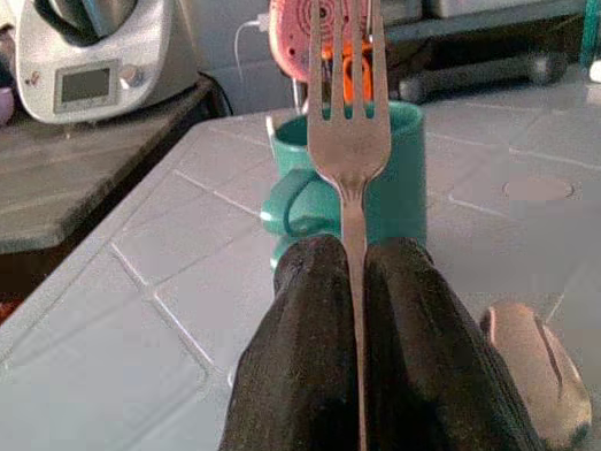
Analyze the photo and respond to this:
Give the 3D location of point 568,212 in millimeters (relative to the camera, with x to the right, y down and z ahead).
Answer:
(175, -9, 301)

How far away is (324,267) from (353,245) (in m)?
0.03

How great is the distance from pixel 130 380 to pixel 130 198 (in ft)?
0.91

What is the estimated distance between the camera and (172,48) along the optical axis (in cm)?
79.4

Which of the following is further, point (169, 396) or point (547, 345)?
point (169, 396)

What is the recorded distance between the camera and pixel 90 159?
621 mm

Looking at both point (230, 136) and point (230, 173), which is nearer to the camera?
point (230, 173)

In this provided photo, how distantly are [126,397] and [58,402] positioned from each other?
0.04 m

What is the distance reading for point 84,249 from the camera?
386mm

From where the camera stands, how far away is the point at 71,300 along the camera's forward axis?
313 mm

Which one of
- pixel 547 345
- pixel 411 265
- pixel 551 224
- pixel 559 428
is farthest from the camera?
pixel 551 224

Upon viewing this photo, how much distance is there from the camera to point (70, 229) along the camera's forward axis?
45.8cm

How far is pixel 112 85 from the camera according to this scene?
30.25 inches

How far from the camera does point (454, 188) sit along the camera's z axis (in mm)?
360

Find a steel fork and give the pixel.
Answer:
[344,134]

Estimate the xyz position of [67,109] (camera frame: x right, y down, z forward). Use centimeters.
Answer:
(-38.7, -19.2, 78.0)

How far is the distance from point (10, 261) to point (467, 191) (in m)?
0.43

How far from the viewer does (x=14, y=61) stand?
1.00 meters
